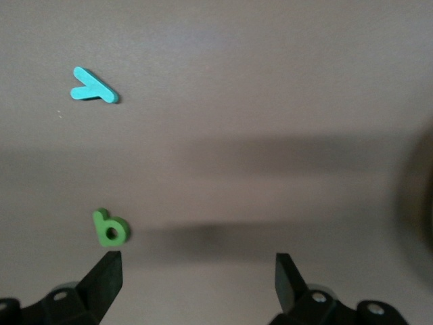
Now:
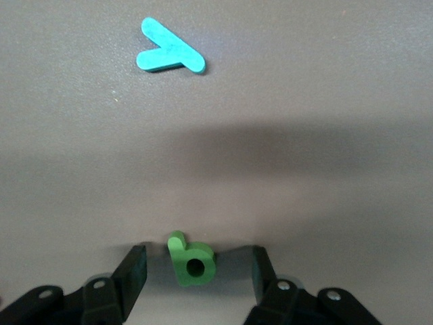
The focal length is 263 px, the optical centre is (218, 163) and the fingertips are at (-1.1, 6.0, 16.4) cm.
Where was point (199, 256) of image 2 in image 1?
[114, 226]
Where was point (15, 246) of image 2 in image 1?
out of view
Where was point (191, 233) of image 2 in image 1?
[112, 210]
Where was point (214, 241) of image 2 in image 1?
[129, 216]
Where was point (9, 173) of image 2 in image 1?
out of view
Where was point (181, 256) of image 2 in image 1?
[101, 225]
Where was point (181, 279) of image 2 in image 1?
[102, 241]
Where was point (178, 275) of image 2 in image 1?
[100, 238]
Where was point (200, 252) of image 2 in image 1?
[115, 223]
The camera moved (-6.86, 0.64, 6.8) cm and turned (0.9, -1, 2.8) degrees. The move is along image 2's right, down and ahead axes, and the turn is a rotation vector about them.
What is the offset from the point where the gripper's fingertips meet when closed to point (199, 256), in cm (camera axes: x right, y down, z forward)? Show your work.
Same point in image 1: (114, 226)
Lens distortion: small
Corrected for the turn = (114, 226) rotated by (-0.9, 1, -2.8) degrees = (122, 235)
Disparity in x = 122 - 199 = -77 px
Pixels from centre = 122 - 218 = -96 px
Depth = (focal length * move right - pixels from centre * move ahead) / disparity = (263 * (-6.86) - (-96) * 6.8) / (-77) = (-1804.18 - (-652.8)) / (-77) = -1151.38 / (-77) = 15.0 cm
Right of the camera = (x - centre x) * depth / focal length = (199 - 218) * 15.0 / 263 = -1.1 cm
Down from the camera = (y - centre y) * depth / focal length = (256 - 163) * 15.0 / 263 = 5.3 cm
From the fingertips = (right, down, depth) - fingertips = (-1.1, 5.3, 15.0) - (-1.1, 6.0, 16.4) = (0.0, -0.7, -1.4) cm
If I closed now, would that point be between the fingertips? yes
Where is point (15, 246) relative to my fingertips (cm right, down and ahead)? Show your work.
Same point in image 1: out of view, so can't triangulate
Depth by eye: about 15.8 cm
Right of the camera = (x - centre x) * depth / focal length = (15 - 218) * 15.8 / 263 = -12.2 cm
Down from the camera = (y - centre y) * depth / focal length = (246 - 163) * 15.8 / 263 = 5.0 cm
From the fingertips = (right, down, depth) - fingertips = (-12.2, 5.0, 15.8) - (-1.1, 6.0, 16.4) = (-11.1, -1.0, -0.6) cm
If I closed now, would that point be between the fingertips? no
